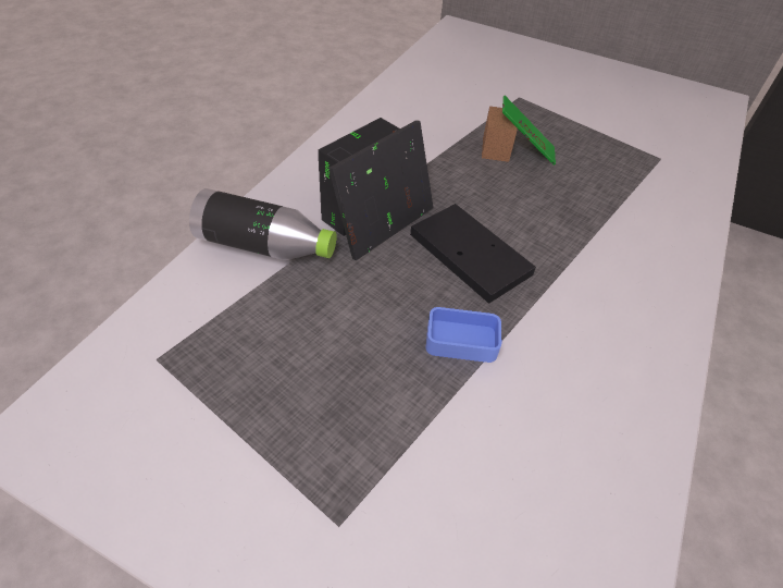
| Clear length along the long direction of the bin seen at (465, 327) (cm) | 7 cm |
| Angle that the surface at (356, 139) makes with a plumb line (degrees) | 90° |
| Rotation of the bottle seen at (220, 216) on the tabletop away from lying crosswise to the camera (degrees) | 16° |
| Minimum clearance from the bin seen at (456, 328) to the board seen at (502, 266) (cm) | 3 cm |
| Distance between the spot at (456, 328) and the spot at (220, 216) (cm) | 28 cm |
